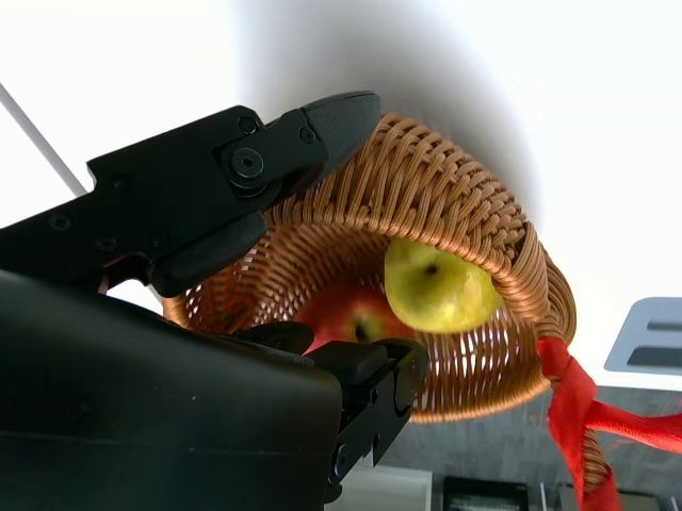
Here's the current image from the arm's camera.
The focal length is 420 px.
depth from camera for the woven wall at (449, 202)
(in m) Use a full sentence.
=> Measured from the camera, the woven wall at (449, 202) is 0.162m away.
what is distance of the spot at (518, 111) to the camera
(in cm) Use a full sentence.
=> The depth of the spot at (518, 111) is 20.1cm.
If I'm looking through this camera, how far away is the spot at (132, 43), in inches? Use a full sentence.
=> The spot at (132, 43) appears at a camera distance of 8.4in.
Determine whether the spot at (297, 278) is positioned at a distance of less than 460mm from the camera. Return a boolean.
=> true
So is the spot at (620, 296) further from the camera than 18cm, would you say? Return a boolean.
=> true
